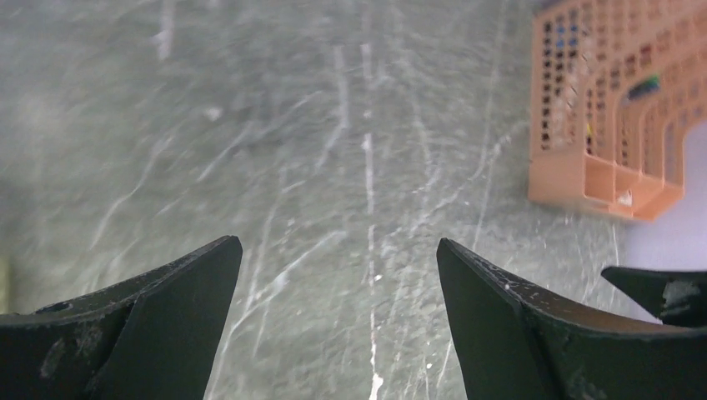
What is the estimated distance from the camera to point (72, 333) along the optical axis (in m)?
0.06

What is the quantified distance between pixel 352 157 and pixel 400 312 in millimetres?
202

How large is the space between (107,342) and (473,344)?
9.3cm

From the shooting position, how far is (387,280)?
443mm

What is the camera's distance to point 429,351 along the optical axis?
0.47 m

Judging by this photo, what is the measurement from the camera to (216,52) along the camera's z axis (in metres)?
0.36

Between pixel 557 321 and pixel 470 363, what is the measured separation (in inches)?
2.00

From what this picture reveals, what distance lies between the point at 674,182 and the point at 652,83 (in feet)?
0.90

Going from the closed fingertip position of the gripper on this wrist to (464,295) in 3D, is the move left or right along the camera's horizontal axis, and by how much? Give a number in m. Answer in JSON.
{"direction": "right", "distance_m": 0.042}

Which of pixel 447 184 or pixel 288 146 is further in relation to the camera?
pixel 447 184

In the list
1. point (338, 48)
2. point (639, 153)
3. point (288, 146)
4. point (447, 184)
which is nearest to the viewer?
point (288, 146)

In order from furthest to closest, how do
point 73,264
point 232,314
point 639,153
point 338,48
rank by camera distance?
point 639,153
point 338,48
point 232,314
point 73,264

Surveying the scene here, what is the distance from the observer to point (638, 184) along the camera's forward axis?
59.9 centimetres

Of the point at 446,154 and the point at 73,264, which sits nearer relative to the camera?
the point at 73,264

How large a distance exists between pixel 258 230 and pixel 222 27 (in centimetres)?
21.3

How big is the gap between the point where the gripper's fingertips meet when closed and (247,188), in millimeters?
245

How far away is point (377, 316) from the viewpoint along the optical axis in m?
0.43

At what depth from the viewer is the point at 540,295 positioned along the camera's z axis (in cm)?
8.7

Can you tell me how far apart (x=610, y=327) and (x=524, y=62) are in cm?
64.2

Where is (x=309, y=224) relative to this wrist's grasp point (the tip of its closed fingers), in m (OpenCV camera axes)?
(-0.041, 0.007, 0.250)

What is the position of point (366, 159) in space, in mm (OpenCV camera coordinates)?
(17, -52, 440)

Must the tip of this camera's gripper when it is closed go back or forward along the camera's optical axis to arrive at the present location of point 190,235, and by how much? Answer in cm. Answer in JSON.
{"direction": "forward", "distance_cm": 19.2}

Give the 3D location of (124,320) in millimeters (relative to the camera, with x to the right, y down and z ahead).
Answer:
(-47, 25, 74)

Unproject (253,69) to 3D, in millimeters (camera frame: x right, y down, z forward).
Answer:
(-105, -141, 381)

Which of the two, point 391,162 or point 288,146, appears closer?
point 288,146

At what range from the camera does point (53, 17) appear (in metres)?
0.30

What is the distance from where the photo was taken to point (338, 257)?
0.41 meters
